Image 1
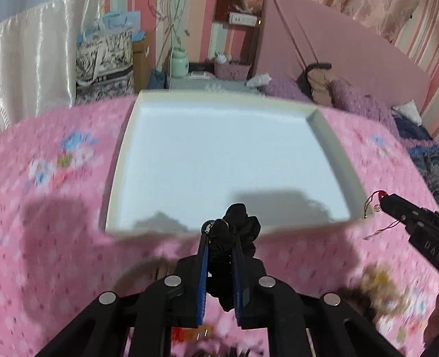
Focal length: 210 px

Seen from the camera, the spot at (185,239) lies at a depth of 20.1 centimetres.
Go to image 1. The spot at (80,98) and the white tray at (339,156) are 84.7 centimetres apart.
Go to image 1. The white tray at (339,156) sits 31.1 centimetres from the camera.
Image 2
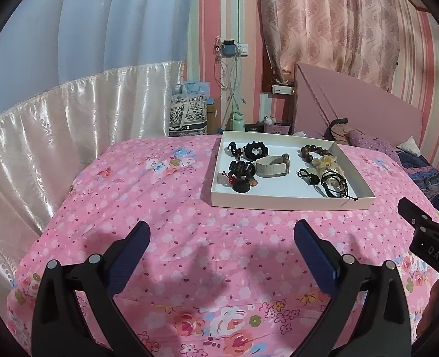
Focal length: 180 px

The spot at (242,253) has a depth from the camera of 22.3 centimetres.
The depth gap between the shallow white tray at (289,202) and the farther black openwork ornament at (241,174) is 4.4 centimetres.
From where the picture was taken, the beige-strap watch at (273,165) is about 32.8 centimetres away.
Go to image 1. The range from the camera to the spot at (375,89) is 119.4 centimetres.
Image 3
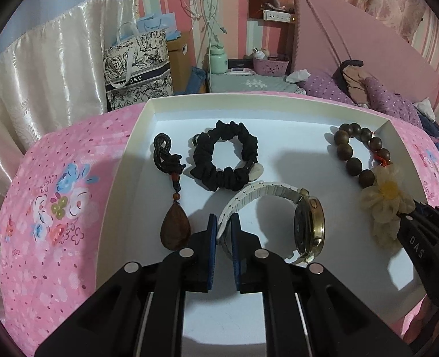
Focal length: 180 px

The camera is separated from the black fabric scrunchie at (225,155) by 16.9 centimetres.
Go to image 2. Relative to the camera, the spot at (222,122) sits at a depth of 130.5 centimetres.
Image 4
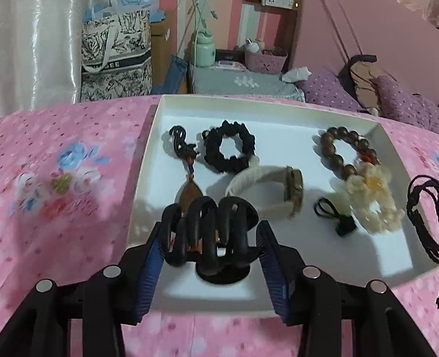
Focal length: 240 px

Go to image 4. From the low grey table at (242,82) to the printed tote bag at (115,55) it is 54.1 centimetres.
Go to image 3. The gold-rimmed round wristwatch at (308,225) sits 9.5 centimetres from the camera.
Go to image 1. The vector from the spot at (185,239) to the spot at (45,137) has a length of 29.9 centimetres.
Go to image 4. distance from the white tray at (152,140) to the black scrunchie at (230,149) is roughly 9.1 centimetres
